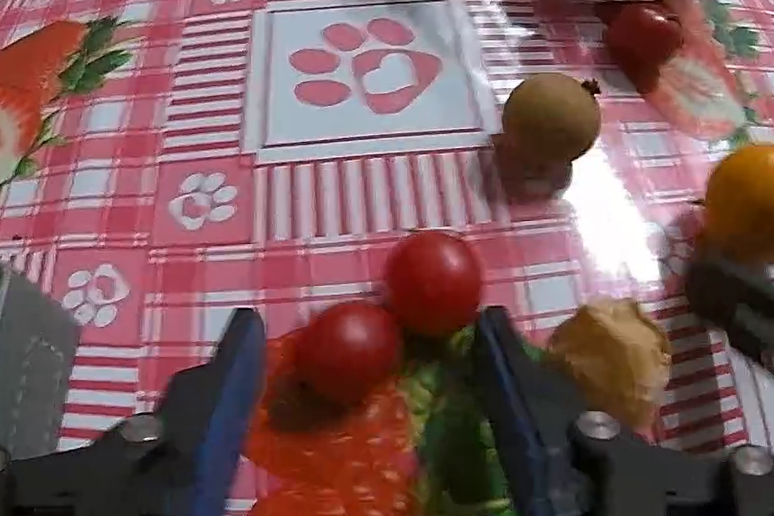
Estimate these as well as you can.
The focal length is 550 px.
Question: Measuring x from the photo's centre, increasing to the right, is the orange located at (762, 191)'s horizontal error negative or positive?
1) positive
2) negative
Answer: 1

Question: Would the orange located at (762, 191) mostly fit inside a crop of the image's left half?
1) yes
2) no
Answer: 2

